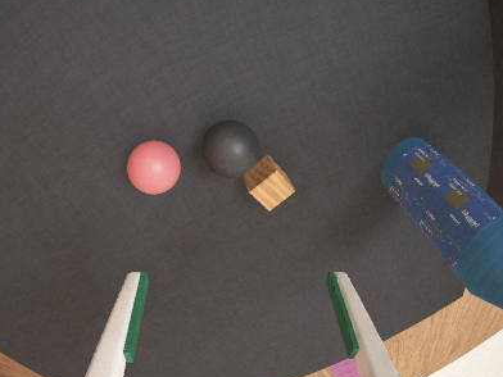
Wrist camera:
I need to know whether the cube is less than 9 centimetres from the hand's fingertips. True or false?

false

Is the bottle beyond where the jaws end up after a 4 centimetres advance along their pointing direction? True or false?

true

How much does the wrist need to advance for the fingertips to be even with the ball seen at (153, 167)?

10.4 centimetres

